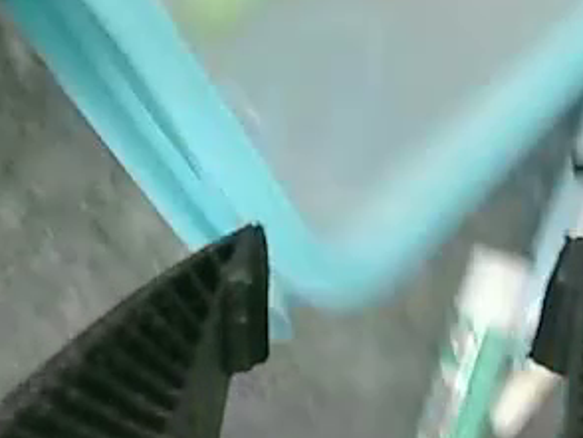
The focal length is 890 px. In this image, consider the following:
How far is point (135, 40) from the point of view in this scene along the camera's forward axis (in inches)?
7.14

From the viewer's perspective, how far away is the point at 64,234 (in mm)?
287

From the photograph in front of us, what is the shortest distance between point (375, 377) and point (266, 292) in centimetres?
17.4

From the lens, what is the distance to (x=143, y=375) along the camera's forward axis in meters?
0.104

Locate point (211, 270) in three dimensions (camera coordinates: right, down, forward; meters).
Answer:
(-0.011, 0.007, 0.127)

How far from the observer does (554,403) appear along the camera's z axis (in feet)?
0.978

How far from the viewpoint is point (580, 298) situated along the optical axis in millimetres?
116

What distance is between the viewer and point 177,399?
10.2cm

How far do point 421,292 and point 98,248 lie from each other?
104 millimetres

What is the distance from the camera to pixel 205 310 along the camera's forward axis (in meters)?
0.120

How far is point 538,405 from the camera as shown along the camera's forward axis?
29.8cm

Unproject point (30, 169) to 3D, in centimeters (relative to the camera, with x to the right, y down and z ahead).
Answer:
(-8.0, -1.6, 28.3)

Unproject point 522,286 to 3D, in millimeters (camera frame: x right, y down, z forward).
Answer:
(74, 22, 285)

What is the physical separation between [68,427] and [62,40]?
0.132 m

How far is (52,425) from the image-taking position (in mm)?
96

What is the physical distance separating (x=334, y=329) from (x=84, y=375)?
195 mm

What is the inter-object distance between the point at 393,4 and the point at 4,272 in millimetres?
147

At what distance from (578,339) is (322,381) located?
0.194 metres
